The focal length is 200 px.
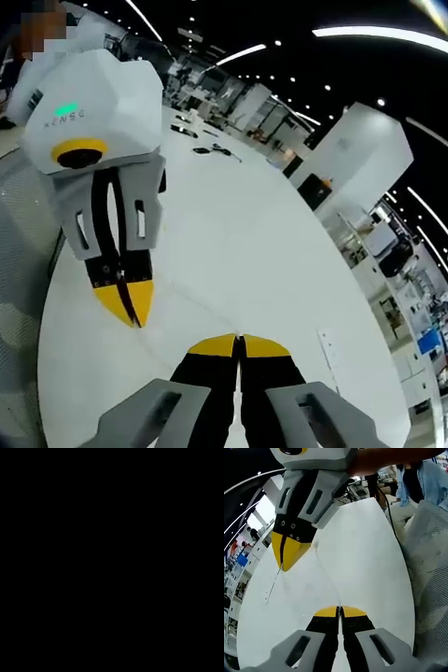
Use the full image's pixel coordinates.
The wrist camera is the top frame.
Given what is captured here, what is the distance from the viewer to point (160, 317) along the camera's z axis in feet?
0.84

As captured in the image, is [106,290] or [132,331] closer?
[106,290]

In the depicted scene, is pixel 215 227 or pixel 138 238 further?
pixel 215 227

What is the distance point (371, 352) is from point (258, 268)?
597 mm

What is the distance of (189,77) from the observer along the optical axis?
427.1cm

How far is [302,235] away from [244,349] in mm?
819

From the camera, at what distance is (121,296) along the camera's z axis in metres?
0.14

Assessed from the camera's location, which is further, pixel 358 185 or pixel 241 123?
pixel 241 123

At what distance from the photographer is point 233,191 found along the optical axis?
2.416 ft

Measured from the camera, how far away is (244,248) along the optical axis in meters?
0.51

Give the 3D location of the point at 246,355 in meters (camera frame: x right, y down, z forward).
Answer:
(0.010, 0.062, 0.077)

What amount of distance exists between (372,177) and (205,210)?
9.795 ft

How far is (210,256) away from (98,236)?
1.004 ft

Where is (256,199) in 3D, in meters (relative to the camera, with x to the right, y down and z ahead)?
(0.136, -0.099, 0.806)

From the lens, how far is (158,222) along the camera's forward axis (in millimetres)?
132

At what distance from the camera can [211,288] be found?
13.87 inches

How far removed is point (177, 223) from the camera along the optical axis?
0.43 meters
